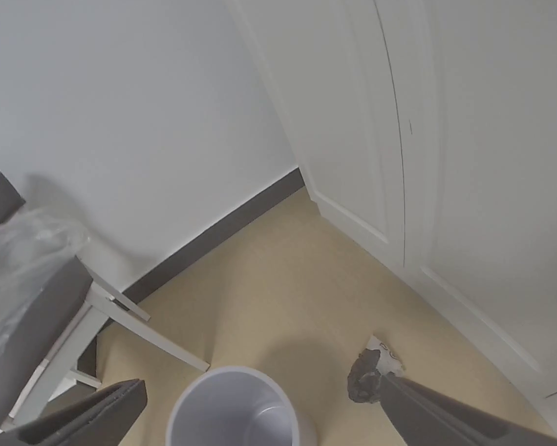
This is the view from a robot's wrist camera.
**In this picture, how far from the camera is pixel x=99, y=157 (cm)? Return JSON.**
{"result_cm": 65.3}

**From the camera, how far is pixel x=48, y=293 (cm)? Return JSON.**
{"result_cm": 38.8}

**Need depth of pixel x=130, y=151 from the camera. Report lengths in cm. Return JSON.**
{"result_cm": 69.4}

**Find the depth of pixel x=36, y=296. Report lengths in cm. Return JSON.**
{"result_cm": 40.2}

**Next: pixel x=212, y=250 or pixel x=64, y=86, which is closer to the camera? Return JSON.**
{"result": "pixel x=64, y=86"}

